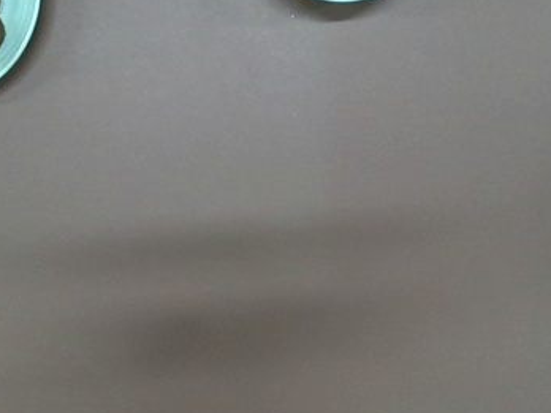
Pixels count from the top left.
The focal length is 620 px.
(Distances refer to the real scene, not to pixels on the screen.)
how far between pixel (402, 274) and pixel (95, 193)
about 0.286 m
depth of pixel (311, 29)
about 0.528 m
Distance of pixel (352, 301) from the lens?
about 0.566 m
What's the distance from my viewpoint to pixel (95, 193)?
about 0.536 m
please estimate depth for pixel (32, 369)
about 0.556 m
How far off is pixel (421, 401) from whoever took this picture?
about 0.585 m
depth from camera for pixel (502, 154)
about 0.555 m
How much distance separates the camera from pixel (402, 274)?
about 0.565 m
